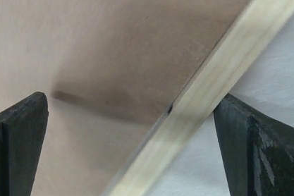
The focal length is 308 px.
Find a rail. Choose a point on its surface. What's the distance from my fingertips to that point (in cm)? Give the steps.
Where the fingertips would meet: pixel (129, 98), depth ≈ 15.0 cm
Rail: pixel (251, 27), depth ≈ 12.7 cm
Forward = object depth − fingertip depth = 12.7 − 15.0 = -2.3 cm
Right of the fingertips ≈ 5.1 cm
Down from the fingertips ≈ -3.2 cm
Distance = √(forward² + right² + down²) = √((-2.3)² + 5.1² + (-3.2)²) = 6.4 cm
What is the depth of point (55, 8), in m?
0.14
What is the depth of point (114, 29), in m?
0.14
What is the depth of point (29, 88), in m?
0.16
